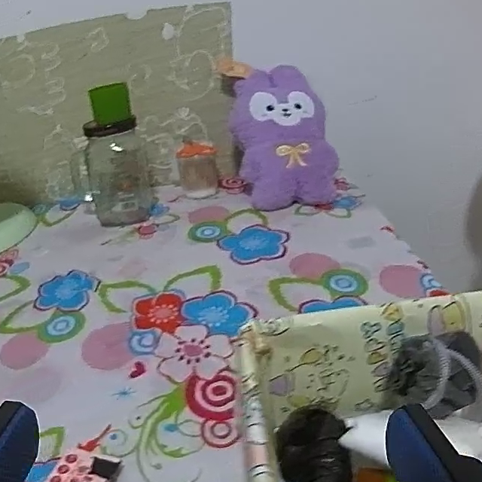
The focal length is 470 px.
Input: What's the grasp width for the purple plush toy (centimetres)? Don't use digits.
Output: Twelve centimetres
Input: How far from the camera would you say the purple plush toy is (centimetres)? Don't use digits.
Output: Sixty centimetres
